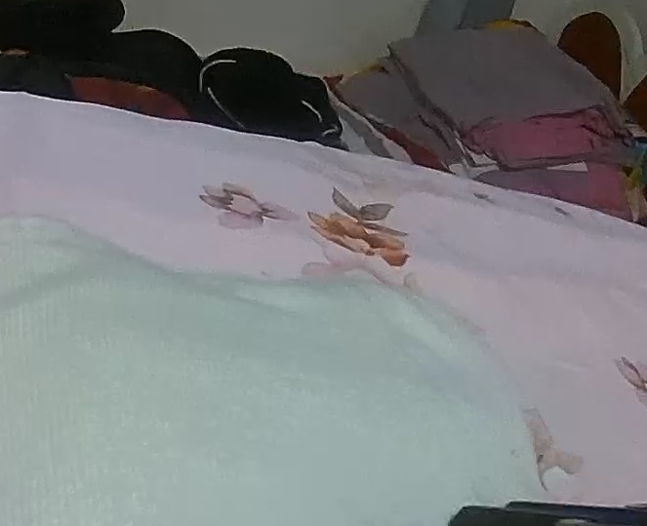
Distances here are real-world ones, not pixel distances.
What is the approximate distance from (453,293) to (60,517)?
0.275m

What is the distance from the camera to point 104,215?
0.342 m

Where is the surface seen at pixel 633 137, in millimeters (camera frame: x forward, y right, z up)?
(1633, 750, 332)

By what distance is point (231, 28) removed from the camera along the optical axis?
6.284 ft

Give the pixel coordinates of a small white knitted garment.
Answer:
(181,428)

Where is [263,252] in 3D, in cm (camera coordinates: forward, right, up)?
(35.8, -2.9, 0.5)

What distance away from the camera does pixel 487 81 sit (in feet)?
5.559

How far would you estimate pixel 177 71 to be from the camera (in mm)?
1256

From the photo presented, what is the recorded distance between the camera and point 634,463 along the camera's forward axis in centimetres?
32.1

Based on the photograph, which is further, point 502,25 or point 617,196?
point 502,25

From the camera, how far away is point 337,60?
205.5cm

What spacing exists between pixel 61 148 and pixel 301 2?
1.683 meters

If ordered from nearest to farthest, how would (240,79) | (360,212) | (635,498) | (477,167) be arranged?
(635,498)
(360,212)
(240,79)
(477,167)

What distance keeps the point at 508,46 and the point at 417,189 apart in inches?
56.73

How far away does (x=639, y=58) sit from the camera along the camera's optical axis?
1843 millimetres

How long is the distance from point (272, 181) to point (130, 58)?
92.8 cm

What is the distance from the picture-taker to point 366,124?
5.498ft
